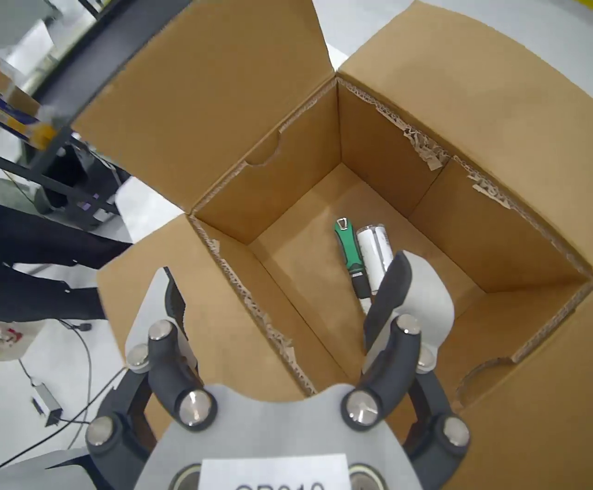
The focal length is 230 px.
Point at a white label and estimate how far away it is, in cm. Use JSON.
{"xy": [326, 472], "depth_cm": 4.6}
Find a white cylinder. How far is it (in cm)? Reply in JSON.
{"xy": [373, 242], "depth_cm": 30.5}
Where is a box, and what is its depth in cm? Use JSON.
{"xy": [445, 135], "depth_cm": 19.1}
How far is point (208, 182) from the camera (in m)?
0.253
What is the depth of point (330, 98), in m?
0.259
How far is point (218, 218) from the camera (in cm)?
29.9
